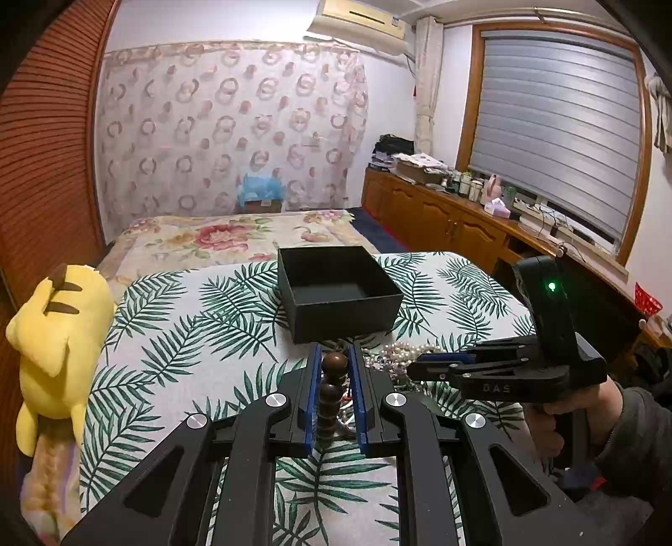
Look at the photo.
<question>Is it the case that the spot at pixel (154, 310) lies farther from the camera than the spot at pixel (342, 198)?</question>
<answer>no</answer>
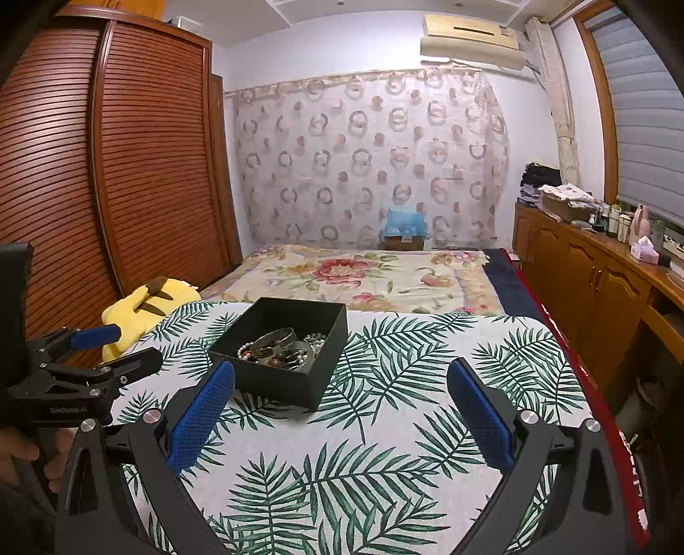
<question>Is it the case that the spot at pixel (265, 98) lies farther from the camera than the spot at pixel (242, 375)?</question>
<answer>yes</answer>
